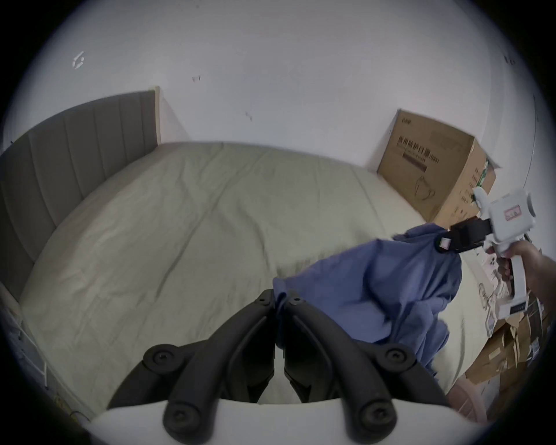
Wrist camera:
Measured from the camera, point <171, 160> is 58.5 cm away.
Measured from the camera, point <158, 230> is 29.5 cm away.
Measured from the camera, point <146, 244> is 26.2 cm away.
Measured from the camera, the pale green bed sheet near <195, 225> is 32.8 cm away.
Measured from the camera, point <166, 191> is 40.6 cm away.
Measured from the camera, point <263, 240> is 33.2 cm away.
